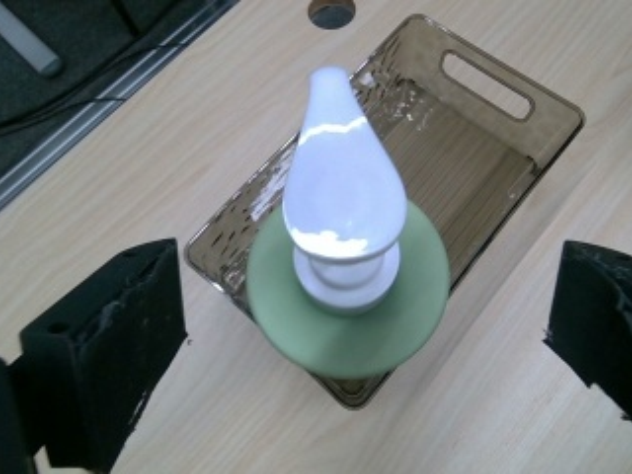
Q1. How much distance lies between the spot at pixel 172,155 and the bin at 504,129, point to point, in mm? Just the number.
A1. 298

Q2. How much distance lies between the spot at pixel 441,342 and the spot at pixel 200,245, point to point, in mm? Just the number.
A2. 198

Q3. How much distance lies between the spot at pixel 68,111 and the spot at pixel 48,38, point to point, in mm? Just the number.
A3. 268

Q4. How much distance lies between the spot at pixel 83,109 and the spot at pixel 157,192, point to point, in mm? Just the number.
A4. 963

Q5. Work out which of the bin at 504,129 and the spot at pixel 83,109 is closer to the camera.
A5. bin at 504,129

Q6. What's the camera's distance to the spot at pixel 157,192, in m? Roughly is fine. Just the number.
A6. 0.39

